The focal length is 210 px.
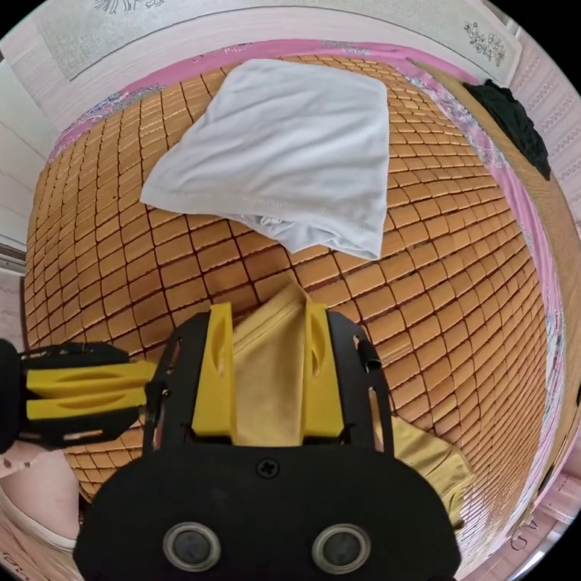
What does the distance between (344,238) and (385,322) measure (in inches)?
3.45

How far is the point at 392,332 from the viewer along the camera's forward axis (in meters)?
0.188

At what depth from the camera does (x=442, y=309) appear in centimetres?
19.7

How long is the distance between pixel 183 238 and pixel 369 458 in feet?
0.718

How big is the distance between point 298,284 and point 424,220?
178 millimetres

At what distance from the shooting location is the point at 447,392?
0.593 feet

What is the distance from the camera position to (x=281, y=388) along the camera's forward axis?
16.4 cm

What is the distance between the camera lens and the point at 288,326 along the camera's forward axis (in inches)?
6.92

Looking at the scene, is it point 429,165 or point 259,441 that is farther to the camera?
point 429,165

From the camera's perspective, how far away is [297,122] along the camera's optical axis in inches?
8.25

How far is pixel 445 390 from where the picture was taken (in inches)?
7.12

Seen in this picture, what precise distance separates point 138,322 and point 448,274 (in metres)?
0.341

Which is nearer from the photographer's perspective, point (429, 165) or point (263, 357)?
point (263, 357)

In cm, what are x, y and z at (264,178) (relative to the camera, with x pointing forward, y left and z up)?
(19.4, 2.4, 11.4)

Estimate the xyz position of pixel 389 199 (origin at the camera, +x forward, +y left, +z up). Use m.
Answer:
(0.216, -0.116, 0.105)

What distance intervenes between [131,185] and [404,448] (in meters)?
0.447

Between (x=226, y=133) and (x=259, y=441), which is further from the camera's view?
(x=226, y=133)

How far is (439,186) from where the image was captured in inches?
9.04

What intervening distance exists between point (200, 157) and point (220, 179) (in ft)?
0.143

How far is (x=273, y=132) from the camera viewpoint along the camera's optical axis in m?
0.204

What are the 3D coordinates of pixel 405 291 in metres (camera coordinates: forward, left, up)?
(0.197, -0.118, 0.000)
